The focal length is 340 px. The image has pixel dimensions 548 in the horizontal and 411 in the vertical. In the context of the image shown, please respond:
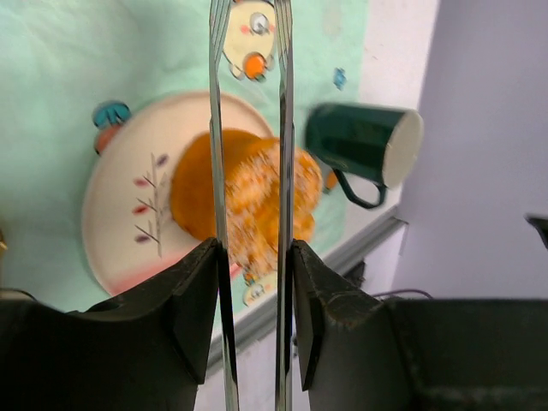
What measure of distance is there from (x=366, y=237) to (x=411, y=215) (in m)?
0.186

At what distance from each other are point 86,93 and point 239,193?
11.9 cm

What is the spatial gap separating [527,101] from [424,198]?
258 mm

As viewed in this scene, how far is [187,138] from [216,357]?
287mm

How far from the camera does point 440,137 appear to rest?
2.198ft

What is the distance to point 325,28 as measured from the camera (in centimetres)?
36.5

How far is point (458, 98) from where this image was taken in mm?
624

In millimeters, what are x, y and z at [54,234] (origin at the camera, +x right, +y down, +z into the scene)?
(-148, 18, 231)

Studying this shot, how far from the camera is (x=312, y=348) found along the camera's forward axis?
0.248 ft

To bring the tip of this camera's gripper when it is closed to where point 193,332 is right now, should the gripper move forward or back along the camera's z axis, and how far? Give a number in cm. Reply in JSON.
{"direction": "back", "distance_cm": 5.0}

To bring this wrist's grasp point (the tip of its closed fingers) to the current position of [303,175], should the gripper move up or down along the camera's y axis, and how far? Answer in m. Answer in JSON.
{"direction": "up", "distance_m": 0.044}

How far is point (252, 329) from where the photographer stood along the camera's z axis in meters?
0.463

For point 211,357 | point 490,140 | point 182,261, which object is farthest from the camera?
point 490,140

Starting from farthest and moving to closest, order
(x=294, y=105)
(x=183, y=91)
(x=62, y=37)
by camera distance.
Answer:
(x=294, y=105)
(x=183, y=91)
(x=62, y=37)

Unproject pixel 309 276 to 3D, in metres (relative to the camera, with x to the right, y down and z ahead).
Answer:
(0.012, 0.020, 0.097)

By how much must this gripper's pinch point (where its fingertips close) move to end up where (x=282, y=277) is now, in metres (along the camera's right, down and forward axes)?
(0.011, 0.012, -0.011)

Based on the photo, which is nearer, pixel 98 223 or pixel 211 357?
pixel 98 223

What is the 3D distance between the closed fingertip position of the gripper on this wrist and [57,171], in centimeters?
15.6

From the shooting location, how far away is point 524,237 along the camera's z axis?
2.089ft

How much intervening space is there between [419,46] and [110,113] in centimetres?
52.0

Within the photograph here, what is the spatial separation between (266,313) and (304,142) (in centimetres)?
24.7

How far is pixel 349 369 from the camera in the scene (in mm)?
55

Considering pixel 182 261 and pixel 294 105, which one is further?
pixel 294 105

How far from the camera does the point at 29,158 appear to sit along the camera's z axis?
0.206 meters

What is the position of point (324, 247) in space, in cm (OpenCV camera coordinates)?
(9.0, 6.1, 53.5)

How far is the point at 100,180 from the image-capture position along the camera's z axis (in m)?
0.238

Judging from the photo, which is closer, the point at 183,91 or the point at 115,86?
the point at 115,86
